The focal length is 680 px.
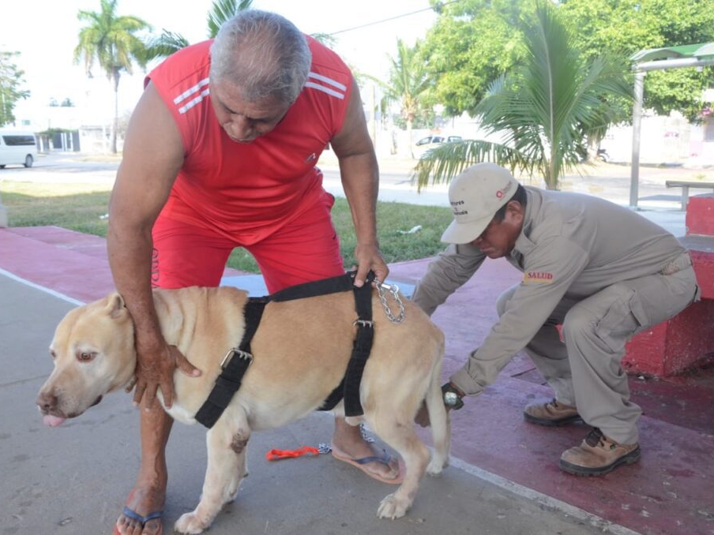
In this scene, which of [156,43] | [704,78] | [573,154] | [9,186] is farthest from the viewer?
[704,78]

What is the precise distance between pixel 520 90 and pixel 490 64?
23683mm

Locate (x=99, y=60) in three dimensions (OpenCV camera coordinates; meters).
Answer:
(-16.56, -13.36, 44.00)

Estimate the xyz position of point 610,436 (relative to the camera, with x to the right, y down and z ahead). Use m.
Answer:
(1.18, 0.79, 3.18)

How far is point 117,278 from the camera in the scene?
2.43m

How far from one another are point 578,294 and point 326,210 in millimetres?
1342

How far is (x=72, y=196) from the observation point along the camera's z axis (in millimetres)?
18563

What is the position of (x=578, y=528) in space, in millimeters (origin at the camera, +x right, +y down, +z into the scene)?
(874, 1030, 2695)

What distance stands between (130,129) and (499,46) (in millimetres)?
28759

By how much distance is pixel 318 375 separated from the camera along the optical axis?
2.71 metres

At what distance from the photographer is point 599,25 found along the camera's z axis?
1039 inches

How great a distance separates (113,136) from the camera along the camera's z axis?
50219 millimetres

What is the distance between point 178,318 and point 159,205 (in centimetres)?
44

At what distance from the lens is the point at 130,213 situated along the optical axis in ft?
7.88

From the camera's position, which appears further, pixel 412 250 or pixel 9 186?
pixel 9 186

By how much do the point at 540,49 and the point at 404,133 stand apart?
4661 cm

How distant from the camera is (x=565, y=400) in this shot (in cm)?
370

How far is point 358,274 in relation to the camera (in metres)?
2.92

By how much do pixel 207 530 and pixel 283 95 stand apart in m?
1.71

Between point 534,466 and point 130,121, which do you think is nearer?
point 130,121

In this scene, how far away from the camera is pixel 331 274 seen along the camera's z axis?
3.13 meters

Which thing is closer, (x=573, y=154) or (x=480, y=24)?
(x=573, y=154)

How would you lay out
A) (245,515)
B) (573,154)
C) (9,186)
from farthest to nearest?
(9,186)
(573,154)
(245,515)
